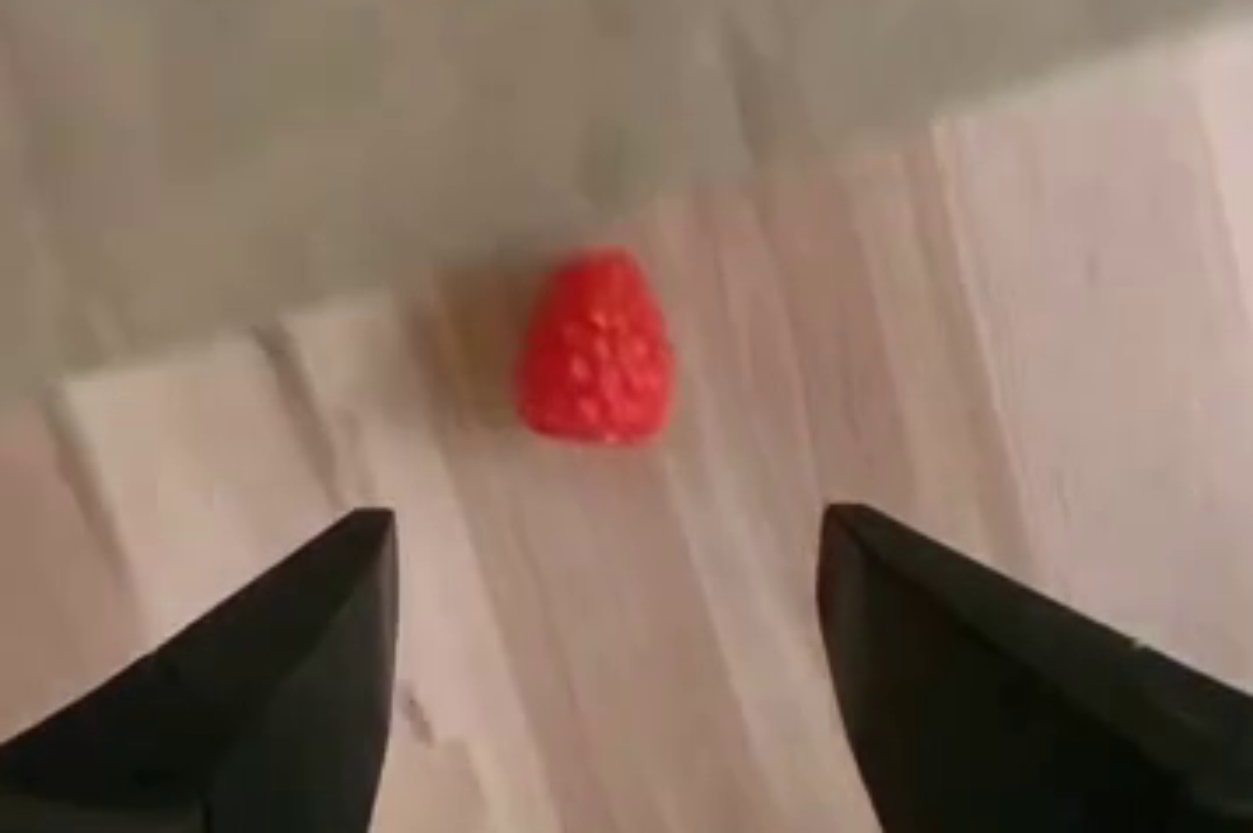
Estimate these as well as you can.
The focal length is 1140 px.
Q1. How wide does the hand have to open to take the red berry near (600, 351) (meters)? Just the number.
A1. 0.020

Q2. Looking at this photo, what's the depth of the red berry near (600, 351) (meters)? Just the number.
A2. 0.159

